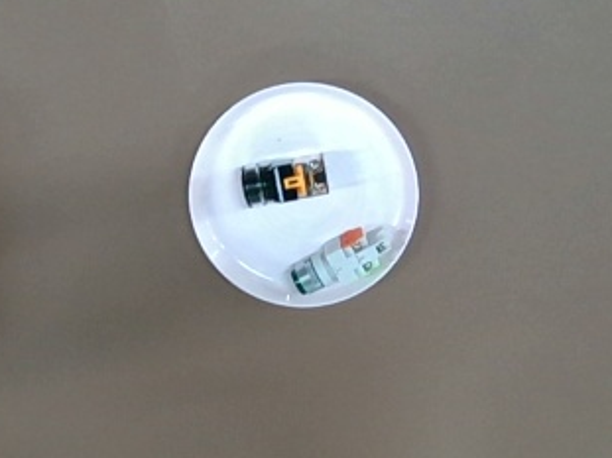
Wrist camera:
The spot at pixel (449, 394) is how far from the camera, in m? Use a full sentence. The distance from the camera to the spot at pixel (449, 394) is 0.674 m.
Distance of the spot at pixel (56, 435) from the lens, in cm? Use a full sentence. From the lens, the spot at pixel (56, 435) is about 69.2 cm away.
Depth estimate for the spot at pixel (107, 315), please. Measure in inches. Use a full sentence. The distance from the camera to the spot at pixel (107, 315) is 26.1 in.
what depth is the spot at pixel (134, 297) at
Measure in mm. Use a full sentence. The z-distance from the camera to the spot at pixel (134, 297) is 657 mm.
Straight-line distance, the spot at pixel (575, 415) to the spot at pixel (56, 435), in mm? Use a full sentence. Measured in 3D, the distance from the spot at pixel (575, 415) to the spot at pixel (56, 435) is 469 mm.
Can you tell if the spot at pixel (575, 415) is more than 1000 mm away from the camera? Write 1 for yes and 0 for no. 0
